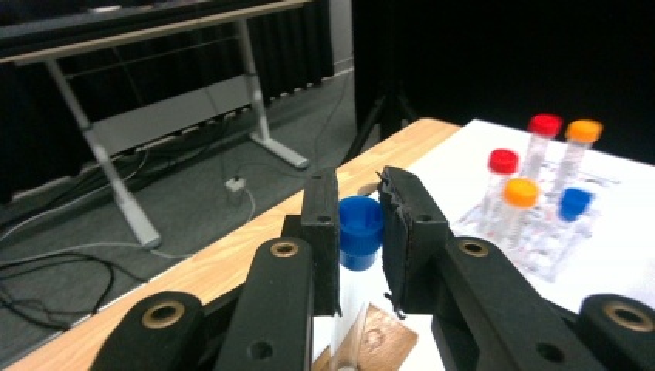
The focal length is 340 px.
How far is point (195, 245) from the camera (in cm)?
128.8
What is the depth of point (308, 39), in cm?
235.6
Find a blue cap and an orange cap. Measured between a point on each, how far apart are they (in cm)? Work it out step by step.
Blue cap: pixel (576, 197), depth ≈ 21.8 cm
Orange cap: pixel (521, 189), depth ≈ 22.3 cm
Offset across the image ≈ 3.4 cm
Depth offset = 22.3 - 21.8 = 0.5 cm
Total distance = √(offset across the image² + depth offset²) = √(3.4² + 0.5²) = 3.4 cm
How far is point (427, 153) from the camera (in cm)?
49.7
